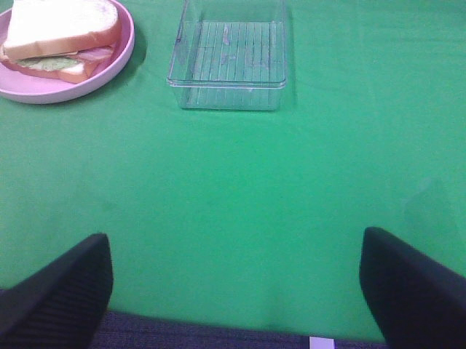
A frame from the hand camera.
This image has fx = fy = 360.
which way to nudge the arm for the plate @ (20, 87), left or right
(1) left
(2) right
1
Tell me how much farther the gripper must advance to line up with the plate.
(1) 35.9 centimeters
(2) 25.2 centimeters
1
